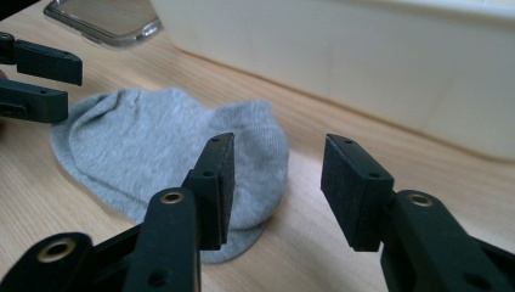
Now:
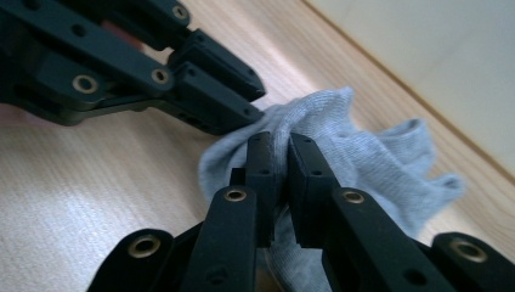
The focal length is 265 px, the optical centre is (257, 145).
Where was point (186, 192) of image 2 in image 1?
[94, 198]
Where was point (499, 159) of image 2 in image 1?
[332, 99]
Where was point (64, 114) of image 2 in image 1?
moved
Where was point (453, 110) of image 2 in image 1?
[285, 77]
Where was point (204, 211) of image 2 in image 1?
[106, 206]
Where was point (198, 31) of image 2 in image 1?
moved
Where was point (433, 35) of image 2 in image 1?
[237, 36]
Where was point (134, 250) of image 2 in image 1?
on the gripper
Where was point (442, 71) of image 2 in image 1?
[259, 54]
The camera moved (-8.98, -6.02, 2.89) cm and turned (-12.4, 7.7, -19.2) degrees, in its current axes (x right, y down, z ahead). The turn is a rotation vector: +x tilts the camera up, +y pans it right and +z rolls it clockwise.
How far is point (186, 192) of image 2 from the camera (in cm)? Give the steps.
Same point in image 1: (94, 198)
Lens distortion: small
Corrected for the turn = (94, 198) rotated by (12.4, -7.7, 19.2) degrees = (40, 75)
Parallax in x = 40 - 186 = -146 px
Pixels from centre = 40 - 257 = -217 px
Depth = (focal length · move right - pixels from centre · move ahead) / parallax = (265 · (-8.98) - (-217) · 2.89) / (-146) = (-2379.7 - (-627.13)) / (-146) = -1752.57 / (-146) = 12.0 cm
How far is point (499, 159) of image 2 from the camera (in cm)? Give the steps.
Same point in image 1: (332, 99)
Lens distortion: small
Corrected for the turn = (332, 99) rotated by (12.4, -7.7, 19.2) degrees = (319, 63)
Parallax in x = 319 - 499 = -180 px
Pixels from centre = 319 - 257 = 62 px
Depth = (focal length · move right - pixels from centre · move ahead) / parallax = (265 · (-8.98) - 62 · 2.89) / (-180) = (-2379.7 - 179.18) / (-180) = -2558.88 / (-180) = 14.2 cm
